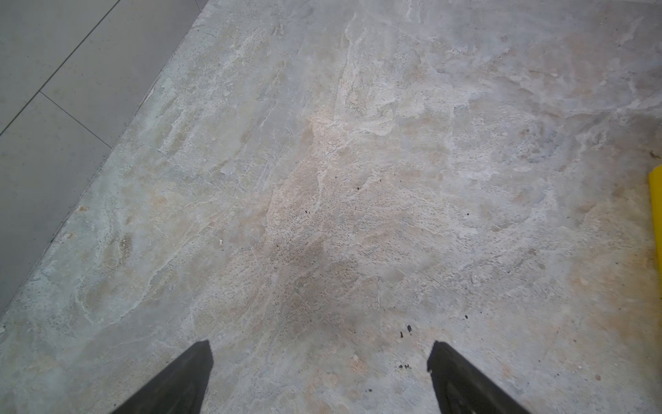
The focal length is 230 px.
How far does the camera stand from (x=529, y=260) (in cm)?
20.7

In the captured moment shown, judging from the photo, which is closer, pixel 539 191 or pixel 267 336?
pixel 267 336

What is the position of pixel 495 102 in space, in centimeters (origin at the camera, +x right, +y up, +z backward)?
(20.5, 12.4, -27.6)

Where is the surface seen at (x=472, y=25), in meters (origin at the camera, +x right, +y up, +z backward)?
(0.212, 0.252, -0.331)

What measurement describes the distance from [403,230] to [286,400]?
0.536 ft

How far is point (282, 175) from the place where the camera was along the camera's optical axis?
0.25 m

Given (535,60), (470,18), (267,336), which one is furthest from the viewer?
(470,18)

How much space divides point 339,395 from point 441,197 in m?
0.19

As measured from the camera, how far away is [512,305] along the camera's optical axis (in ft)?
0.64

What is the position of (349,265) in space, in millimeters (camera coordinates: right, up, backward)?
(23, -45, -211)

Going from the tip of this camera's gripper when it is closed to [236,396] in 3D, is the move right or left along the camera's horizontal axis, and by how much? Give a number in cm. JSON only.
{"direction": "left", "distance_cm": 6.6}

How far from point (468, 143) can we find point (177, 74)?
379mm

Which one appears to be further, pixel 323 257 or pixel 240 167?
pixel 240 167

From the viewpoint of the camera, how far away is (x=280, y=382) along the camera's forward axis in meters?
0.18

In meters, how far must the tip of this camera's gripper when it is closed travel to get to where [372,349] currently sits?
0.11

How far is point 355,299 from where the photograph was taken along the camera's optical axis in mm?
200

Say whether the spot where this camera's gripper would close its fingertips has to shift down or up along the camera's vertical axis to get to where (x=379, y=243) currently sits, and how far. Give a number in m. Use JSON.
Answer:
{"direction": "up", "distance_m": 0.024}

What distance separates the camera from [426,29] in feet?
1.09

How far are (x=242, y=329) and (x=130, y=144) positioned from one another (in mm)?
243

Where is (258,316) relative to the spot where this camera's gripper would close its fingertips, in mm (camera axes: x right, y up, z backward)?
(-56, -31, -103)

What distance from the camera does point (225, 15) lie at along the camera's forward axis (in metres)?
0.36

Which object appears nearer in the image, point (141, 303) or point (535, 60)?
point (141, 303)

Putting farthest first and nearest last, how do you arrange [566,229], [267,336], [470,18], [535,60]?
1. [470,18]
2. [535,60]
3. [566,229]
4. [267,336]

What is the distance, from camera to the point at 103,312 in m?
0.20

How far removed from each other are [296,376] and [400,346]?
8.6 cm

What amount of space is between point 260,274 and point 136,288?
11.4cm

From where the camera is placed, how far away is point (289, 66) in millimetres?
311
